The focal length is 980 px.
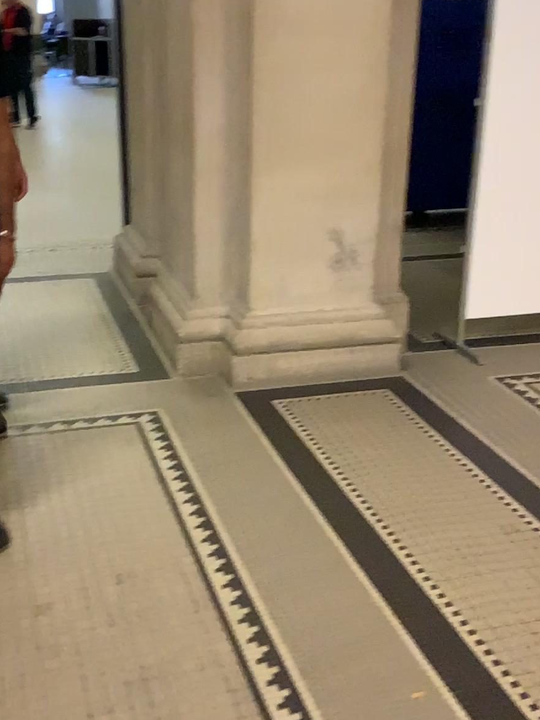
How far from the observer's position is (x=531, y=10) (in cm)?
396

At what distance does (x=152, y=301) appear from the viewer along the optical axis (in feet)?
13.7

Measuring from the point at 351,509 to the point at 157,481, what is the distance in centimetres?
62

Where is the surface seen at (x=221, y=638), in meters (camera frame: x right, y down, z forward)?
(-0.11, 0.66, 2.33)

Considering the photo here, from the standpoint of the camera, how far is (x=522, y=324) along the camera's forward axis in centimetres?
462

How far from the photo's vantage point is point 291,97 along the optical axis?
365 centimetres

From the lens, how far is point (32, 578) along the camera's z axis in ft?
8.34

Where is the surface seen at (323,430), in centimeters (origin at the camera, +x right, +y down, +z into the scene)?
(19, 25, 346)

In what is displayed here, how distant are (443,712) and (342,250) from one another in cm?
223

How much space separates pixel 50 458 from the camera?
3219 mm

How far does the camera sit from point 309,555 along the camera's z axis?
2.68m

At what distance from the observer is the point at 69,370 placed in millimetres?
3965

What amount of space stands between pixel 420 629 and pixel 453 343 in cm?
219

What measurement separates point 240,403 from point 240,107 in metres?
1.13

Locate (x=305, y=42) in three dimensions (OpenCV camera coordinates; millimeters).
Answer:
(127, -1155, 3587)

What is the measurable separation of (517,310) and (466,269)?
314 millimetres

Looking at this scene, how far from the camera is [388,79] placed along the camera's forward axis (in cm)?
381
